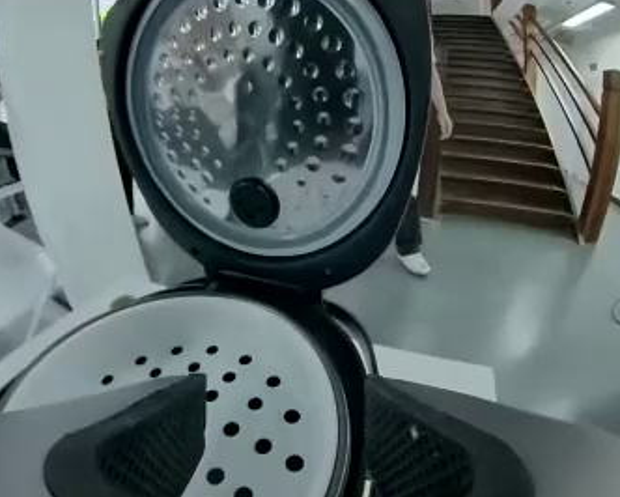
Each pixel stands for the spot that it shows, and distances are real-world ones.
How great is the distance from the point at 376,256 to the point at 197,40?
0.204 metres

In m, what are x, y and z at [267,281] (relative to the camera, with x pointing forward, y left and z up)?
(0.254, 0.038, -0.030)

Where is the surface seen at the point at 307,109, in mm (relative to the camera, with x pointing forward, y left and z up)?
(173, 1, 91)

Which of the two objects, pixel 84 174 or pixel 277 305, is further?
pixel 84 174

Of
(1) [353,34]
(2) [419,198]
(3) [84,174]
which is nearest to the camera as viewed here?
(1) [353,34]

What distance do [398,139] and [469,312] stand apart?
1.530 m

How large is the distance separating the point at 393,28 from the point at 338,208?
0.387 ft

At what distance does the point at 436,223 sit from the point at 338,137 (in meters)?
2.257

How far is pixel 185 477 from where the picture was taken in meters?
0.076

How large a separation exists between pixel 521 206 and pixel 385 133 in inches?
103.04

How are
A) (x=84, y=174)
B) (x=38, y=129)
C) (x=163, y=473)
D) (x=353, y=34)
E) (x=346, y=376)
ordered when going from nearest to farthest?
(x=163, y=473) < (x=353, y=34) < (x=346, y=376) < (x=38, y=129) < (x=84, y=174)

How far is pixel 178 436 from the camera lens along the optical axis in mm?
73

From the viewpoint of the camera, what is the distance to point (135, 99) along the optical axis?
0.202m

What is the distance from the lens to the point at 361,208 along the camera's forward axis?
192mm

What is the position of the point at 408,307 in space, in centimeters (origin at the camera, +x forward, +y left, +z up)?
(147.5, -52.6, -31.3)

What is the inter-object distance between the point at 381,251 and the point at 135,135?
238mm

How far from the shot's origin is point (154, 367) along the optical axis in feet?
0.711

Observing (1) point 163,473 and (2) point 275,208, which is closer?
(1) point 163,473

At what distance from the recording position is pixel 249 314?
23.5 cm

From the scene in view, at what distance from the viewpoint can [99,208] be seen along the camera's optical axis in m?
0.727

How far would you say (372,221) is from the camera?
18.8cm

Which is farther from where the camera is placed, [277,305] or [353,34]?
[277,305]

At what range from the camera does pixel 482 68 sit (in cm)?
308.7
